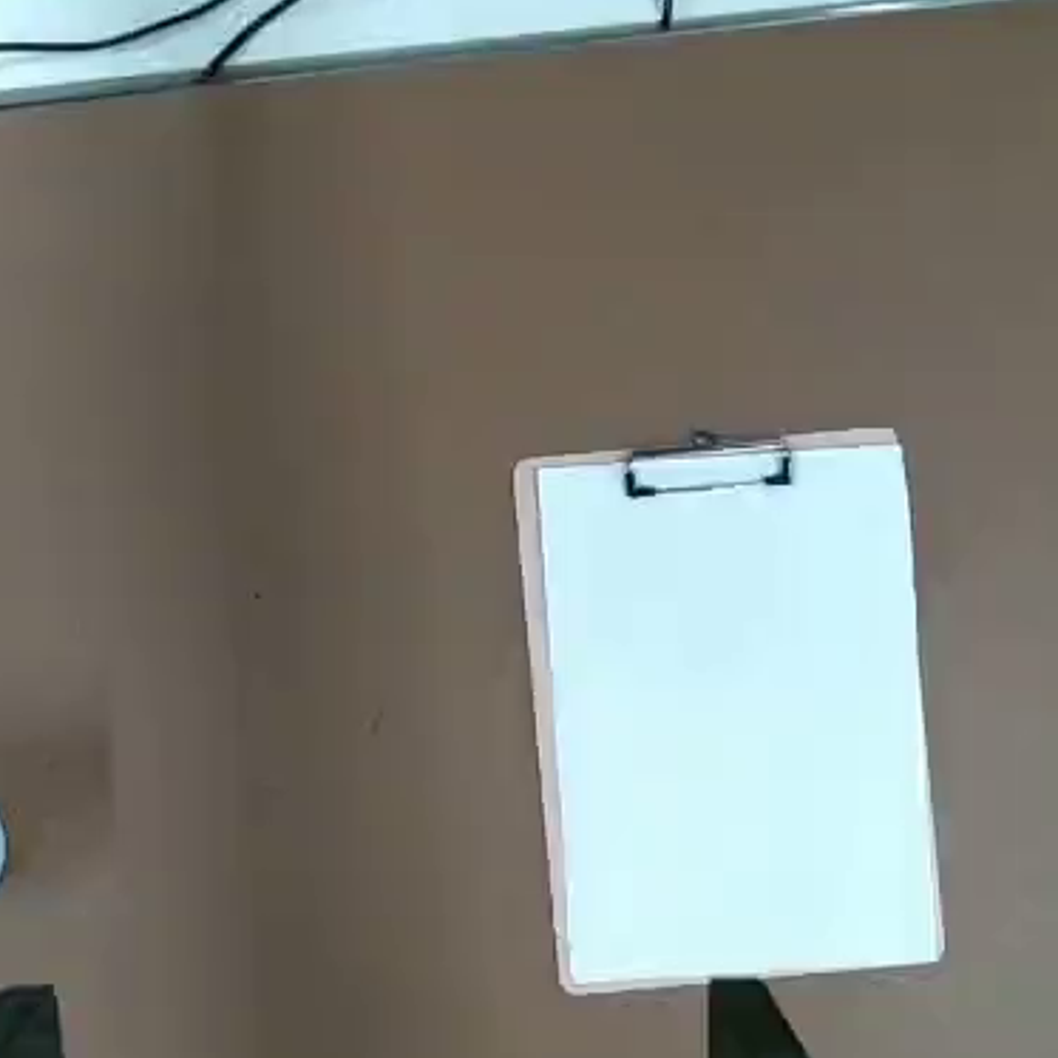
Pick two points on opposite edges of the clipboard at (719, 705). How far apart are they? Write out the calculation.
Physical span ≈ 22.2 cm
Endpoints: (536, 720), (920, 690)
Span in the image = √((920 - 536)² + (720 - 690)²) = 385 px
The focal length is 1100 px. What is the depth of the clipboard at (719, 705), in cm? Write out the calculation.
Distance = focal length × physical span / span in the image = 1100 × 22.2 / 385 = 63.4 cm
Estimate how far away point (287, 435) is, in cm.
64.0
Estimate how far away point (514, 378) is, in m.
0.639
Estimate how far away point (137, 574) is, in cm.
64.0
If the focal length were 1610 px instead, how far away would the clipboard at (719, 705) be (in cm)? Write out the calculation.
Distance = focal length × physical span / span in the image = 1610 × 22.2 / 385 = 92.8 cm
